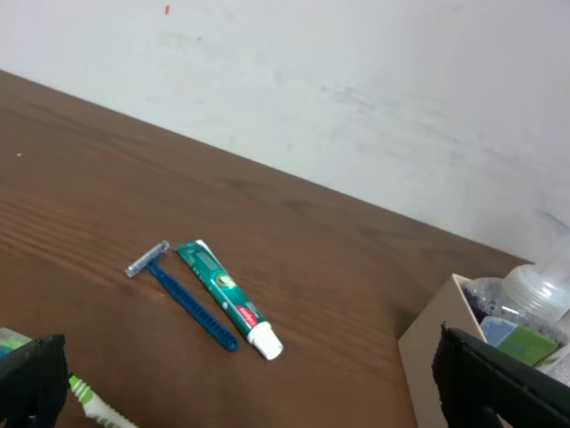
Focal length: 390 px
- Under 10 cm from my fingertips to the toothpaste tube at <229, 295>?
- No.
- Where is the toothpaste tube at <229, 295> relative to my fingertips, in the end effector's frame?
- Left by 1.3 cm, then down by 13.4 cm, then forward by 19.4 cm.
